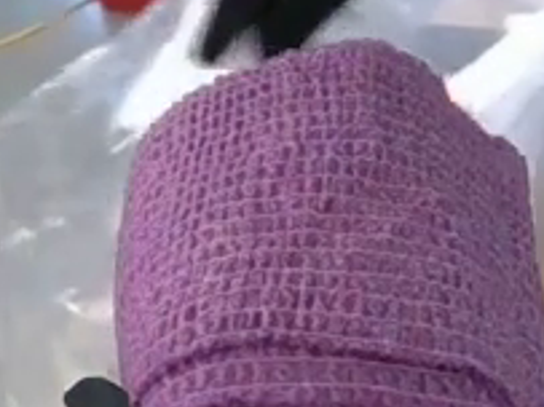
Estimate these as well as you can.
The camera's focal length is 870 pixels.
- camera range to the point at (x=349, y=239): 10 centimetres
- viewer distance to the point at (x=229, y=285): 10 centimetres
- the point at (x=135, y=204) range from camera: 12 centimetres
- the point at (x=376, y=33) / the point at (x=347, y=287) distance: 39 centimetres
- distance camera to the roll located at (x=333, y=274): 10 centimetres
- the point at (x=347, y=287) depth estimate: 10 centimetres
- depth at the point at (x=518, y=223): 12 centimetres
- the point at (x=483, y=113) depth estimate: 39 centimetres
